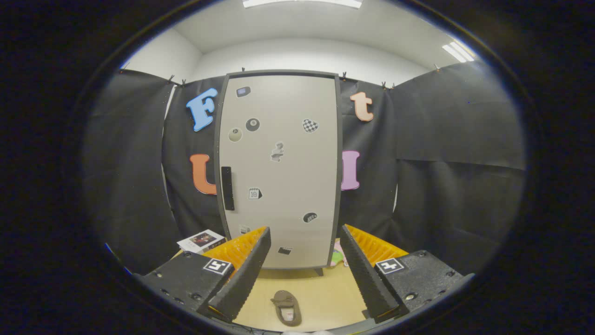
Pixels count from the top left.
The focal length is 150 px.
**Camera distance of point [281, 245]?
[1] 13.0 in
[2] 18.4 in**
[2] 18.4 in

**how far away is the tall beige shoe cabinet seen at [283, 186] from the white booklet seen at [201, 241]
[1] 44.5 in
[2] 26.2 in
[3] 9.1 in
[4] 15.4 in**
[2] 26.2 in

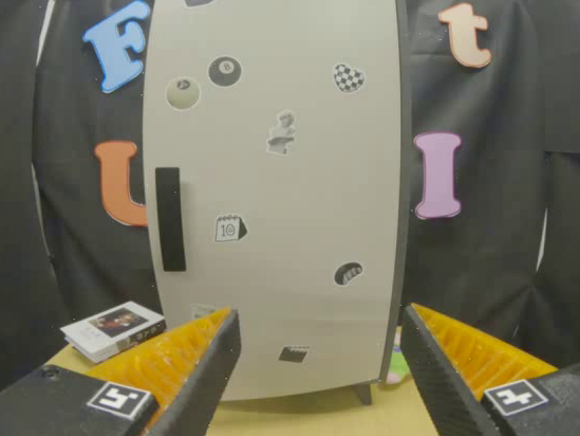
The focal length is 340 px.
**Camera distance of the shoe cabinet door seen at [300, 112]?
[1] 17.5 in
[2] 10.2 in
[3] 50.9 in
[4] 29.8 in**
[1] 17.5 in

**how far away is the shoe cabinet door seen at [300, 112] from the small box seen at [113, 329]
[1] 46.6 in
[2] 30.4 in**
[2] 30.4 in

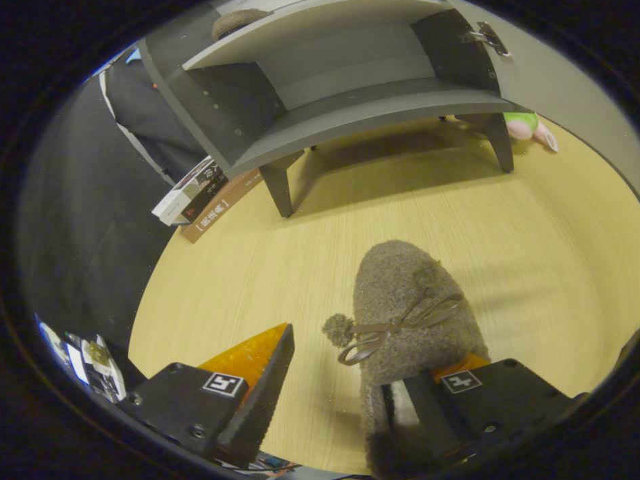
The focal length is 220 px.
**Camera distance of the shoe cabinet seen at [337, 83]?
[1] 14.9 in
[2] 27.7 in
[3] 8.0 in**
[1] 14.9 in

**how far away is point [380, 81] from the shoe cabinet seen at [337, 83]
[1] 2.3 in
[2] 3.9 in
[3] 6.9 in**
[2] 3.9 in

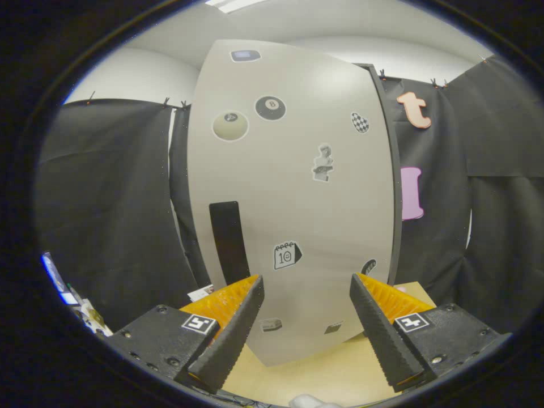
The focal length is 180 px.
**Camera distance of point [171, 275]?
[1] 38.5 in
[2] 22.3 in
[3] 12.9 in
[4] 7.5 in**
[1] 38.5 in

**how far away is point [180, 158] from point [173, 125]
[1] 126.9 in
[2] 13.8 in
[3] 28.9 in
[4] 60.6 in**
[2] 13.8 in

